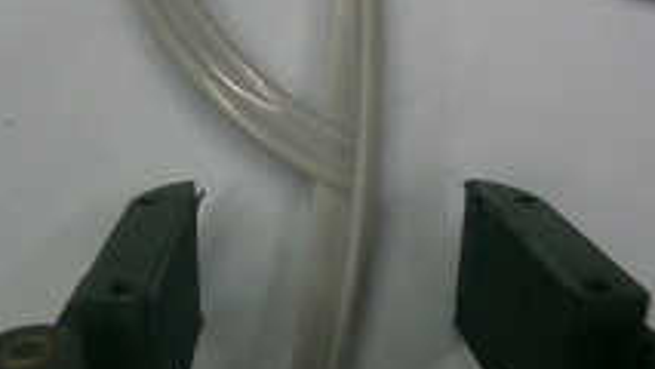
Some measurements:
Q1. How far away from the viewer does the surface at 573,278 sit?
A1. 7.0 centimeters

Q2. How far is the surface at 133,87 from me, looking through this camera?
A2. 12.0 centimeters

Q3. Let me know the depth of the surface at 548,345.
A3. 7.2 centimeters

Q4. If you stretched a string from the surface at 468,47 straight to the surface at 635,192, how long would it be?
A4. 3.9 centimeters

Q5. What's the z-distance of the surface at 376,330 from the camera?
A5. 11.5 centimeters

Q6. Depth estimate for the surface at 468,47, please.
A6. 12.4 centimeters

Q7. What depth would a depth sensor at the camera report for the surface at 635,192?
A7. 12.1 centimeters

